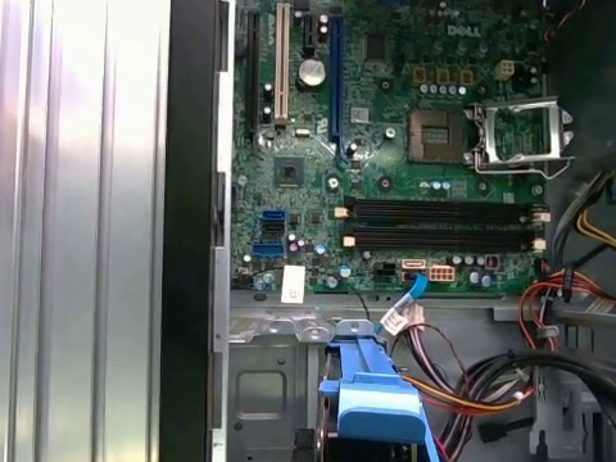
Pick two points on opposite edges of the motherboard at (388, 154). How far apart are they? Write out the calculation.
True size ≈ 21.9 cm
Endpoints: (385, 291), (392, 3)
Size in the image = √((392 − 385)² + (291 − 3)²) = 288 px
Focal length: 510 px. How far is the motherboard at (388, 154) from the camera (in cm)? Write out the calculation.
Distance = focal length × true size ÷ size in the image = 510 × 21.9 ÷ 288 = 38.8 cm
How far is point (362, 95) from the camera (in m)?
0.379
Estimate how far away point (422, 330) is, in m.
0.369
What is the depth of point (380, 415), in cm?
10.2
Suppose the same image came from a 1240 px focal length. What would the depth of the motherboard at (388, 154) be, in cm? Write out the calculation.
Distance = focal length × true size ÷ size in the image = 1240 × 21.9 ÷ 288 = 94.3 cm
